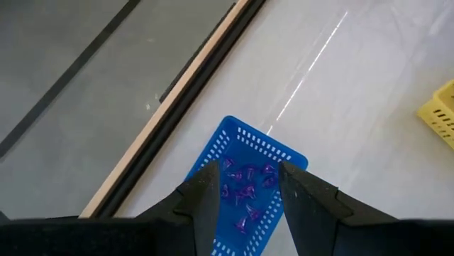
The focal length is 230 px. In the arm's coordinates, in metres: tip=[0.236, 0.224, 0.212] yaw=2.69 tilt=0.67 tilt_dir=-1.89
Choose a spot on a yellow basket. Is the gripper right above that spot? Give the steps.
Yellow basket: pixel (435, 112)
Where the gripper would land: (254, 193)
Offset right in the picture ≈ 0.229 m
Offset up in the picture ≈ 0.093 m
Picture right, in the arm's axes = (cos(yaw), sin(yaw)) = (cos(2.69), sin(2.69)) = (-0.900, 0.436)
Picture up, in the arm's axes = (-sin(yaw), cos(yaw)) = (-0.436, -0.900)
Move = offset right × picture right + offset up × picture up = 0.229 × (-0.900, 0.436) + 0.093 × (-0.436, -0.900) = (-0.247, 0.016) m
Goal = tip + move = (0.236, 0.224) + (-0.247, 0.016) = (-0.011, 0.240) m
Length of the move = √((-0.247)² + 0.016²) = 0.248 m
Lined up (within 0.02 m)? 0.248 ≥ 0.02, so no
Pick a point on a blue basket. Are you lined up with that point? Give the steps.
Blue basket: pixel (238, 142)
Where the gripper would land: (254, 193)
Offset right in the picture ≈ -0.020 m
Offset up in the picture ≈ 0.068 m
Picture right, in the arm's axes = (cos(yaw), sin(yaw)) = (cos(2.69), sin(2.69)) = (-0.900, 0.436)
Picture up, in the arm's axes = (-sin(yaw), cos(yaw)) = (-0.436, -0.900)
Move = offset right × picture right + offset up × picture up = -0.020 × (-0.900, 0.436) + 0.068 × (-0.436, -0.900) = (-0.012, -0.070) m
Goal = tip + move = (0.236, 0.224) + (-0.012, -0.070) = (0.224, 0.154) m
Length of the move = √((-0.012)² + (-0.070)²) = 0.071 m
Lined up (within 0.02 m)? 0.071 ≥ 0.02, so no
